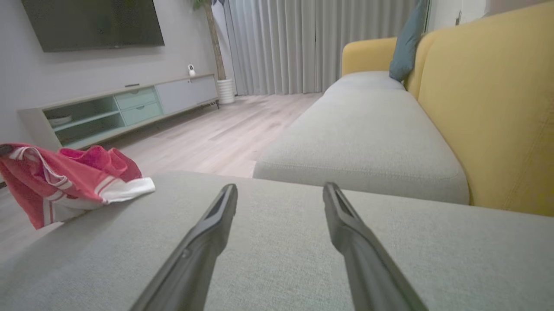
Of the yellow sofa at (484, 120) and pixel (354, 16), the one sitting further away is pixel (354, 16).
The camera is separated from pixel (254, 193) by 0.416 m.
The photo places pixel (301, 49) at a depth of 3.369 m.
Along the camera's viewing axis, pixel (289, 242) is 0.284 m out.
In camera coordinates, pixel (172, 153) has a depth of 1.729 m.
Pixel (330, 295) appears at a camera distance of 0.213 m.
The distance from the camera to pixel (442, 176) is 0.478 m.
